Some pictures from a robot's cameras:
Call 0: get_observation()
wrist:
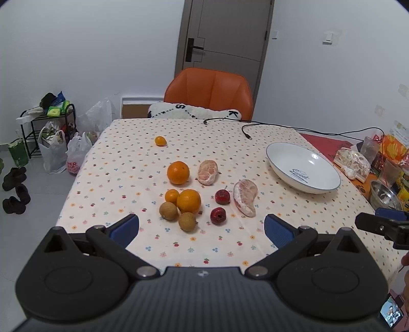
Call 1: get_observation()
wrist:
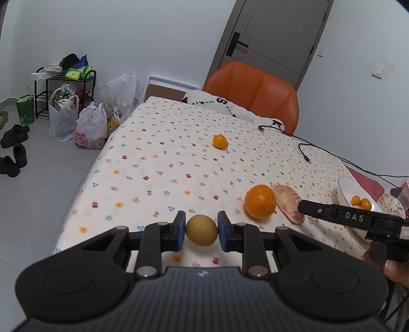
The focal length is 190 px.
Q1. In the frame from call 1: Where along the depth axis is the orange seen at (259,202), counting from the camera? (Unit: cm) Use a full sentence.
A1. Relative to the camera, the orange seen at (259,202) sits at a depth of 21.0cm.

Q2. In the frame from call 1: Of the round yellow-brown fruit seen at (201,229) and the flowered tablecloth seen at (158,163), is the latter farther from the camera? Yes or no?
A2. yes

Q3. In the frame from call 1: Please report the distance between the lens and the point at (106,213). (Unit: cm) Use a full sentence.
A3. The point at (106,213) sits 16.5cm from the camera.

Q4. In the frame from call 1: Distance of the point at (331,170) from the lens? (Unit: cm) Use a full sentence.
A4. The point at (331,170) is at a depth of 47.6cm.

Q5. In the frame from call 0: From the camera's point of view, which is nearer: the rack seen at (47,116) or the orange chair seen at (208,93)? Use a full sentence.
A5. From the camera's viewpoint, the closer of the rack seen at (47,116) and the orange chair seen at (208,93) is the orange chair.

